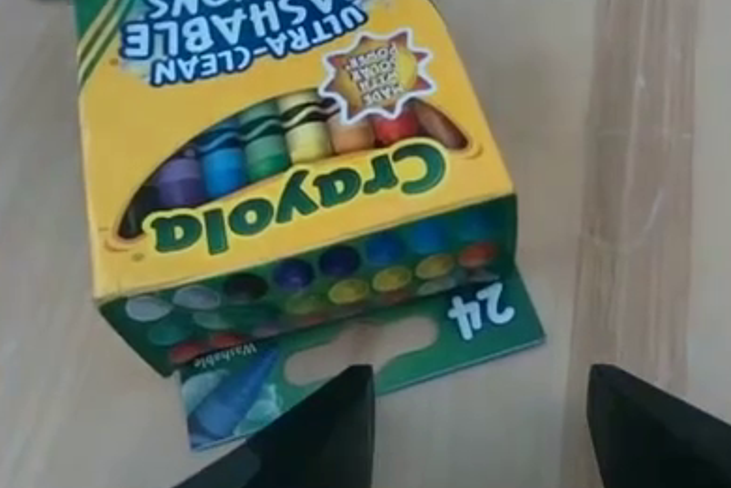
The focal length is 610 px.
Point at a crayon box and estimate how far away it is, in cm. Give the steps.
Position in the image: (298, 186)
Endpoints: (83, 163), (488, 129)
Apparent size = √((488 - 83)² + (163 - 129)²) = 406 px
True size ≈ 7.2 cm
Distance = focal length × true size / apparent size = 610 × 7.2 / 406 = 10.8 cm
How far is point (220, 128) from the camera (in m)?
0.110
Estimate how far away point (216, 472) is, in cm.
6.8
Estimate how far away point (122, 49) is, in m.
0.119
